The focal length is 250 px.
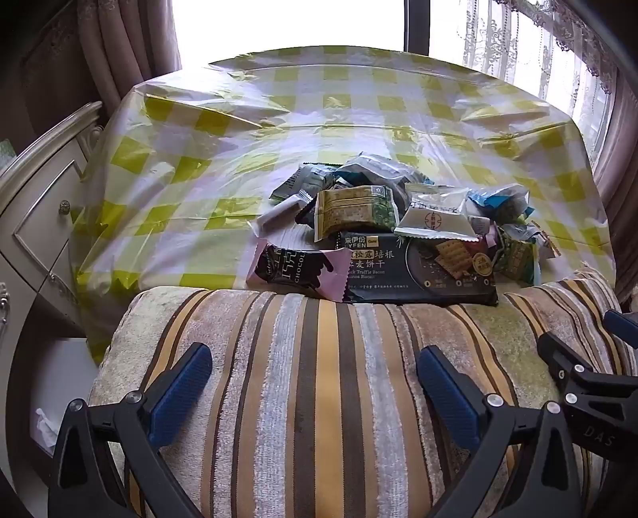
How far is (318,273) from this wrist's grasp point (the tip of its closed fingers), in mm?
54

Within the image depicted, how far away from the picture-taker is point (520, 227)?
0.643 ft

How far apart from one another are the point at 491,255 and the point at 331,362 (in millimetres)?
174

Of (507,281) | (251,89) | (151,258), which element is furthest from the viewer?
(251,89)

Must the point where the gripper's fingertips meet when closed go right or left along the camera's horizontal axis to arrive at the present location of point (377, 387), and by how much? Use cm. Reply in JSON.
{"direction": "right", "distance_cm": 2.7}

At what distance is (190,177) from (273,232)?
198 mm

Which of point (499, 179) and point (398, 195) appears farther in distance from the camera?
point (499, 179)

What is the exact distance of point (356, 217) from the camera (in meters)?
0.188

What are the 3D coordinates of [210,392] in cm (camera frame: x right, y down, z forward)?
(-4.8, 5.3, 9.7)

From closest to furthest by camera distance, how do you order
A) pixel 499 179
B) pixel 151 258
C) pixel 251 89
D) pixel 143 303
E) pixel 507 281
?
pixel 143 303 → pixel 507 281 → pixel 151 258 → pixel 499 179 → pixel 251 89

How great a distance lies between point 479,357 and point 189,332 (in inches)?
6.34

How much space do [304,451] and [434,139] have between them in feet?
1.522

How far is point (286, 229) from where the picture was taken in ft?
0.766

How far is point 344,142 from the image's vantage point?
0.344 m

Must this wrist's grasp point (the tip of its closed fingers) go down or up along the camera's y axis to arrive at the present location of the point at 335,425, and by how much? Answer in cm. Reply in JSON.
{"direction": "down", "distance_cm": 2.4}

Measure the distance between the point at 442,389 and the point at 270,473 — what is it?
7.4 centimetres

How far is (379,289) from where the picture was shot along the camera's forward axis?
16.5 centimetres

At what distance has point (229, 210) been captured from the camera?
0.848ft

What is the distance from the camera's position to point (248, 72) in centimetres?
43.0

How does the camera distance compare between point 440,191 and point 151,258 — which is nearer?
point 440,191

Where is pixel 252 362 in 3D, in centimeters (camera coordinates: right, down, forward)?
(-2.9, 4.1, 10.9)

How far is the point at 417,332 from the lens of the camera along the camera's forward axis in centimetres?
12.2

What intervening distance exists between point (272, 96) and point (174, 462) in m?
0.576

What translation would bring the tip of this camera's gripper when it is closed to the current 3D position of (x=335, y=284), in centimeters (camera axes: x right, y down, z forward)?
(1.5, -2.9, 3.8)

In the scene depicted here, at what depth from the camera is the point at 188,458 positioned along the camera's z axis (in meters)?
0.067

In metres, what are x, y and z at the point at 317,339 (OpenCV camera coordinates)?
(0.001, 0.032, 0.118)

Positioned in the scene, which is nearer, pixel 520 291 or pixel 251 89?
pixel 520 291
